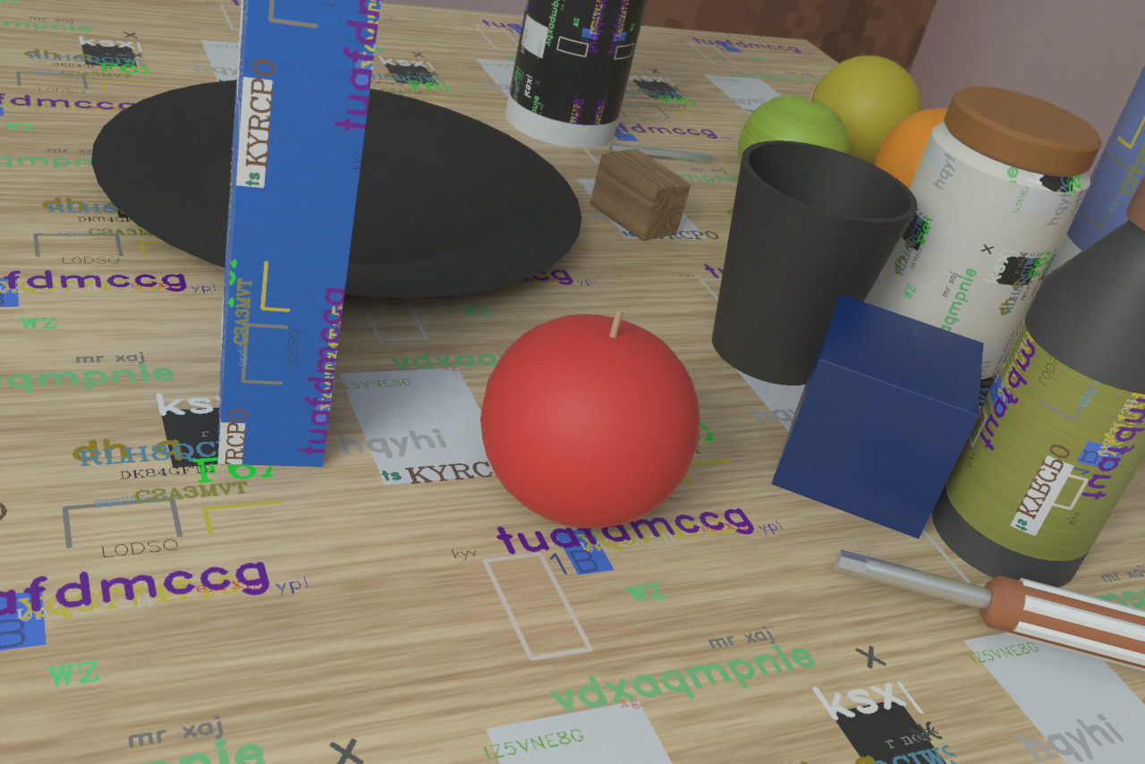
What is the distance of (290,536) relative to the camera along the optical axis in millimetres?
400

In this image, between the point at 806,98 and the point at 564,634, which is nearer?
the point at 564,634

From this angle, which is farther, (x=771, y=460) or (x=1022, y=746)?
(x=771, y=460)

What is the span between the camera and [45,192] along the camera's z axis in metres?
0.552

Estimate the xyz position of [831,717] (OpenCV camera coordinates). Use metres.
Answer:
(0.082, 0.106, 0.384)

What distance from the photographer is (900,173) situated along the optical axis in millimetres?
698

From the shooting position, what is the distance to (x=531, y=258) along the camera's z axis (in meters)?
0.566

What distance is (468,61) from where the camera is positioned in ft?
2.681

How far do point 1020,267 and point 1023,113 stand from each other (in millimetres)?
69

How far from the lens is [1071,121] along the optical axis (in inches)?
21.55

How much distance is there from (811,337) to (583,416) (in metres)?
0.177

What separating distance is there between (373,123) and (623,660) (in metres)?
0.390

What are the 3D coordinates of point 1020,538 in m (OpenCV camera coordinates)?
(0.167, 0.058, 0.450)

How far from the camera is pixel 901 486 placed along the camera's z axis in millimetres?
464

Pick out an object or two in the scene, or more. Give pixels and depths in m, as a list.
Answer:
- cup [801, 252]: 0.504 m
- plate [411, 199]: 0.617 m

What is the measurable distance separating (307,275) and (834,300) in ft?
0.780

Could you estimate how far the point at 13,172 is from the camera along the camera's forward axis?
1.842 ft

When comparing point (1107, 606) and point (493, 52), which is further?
point (493, 52)
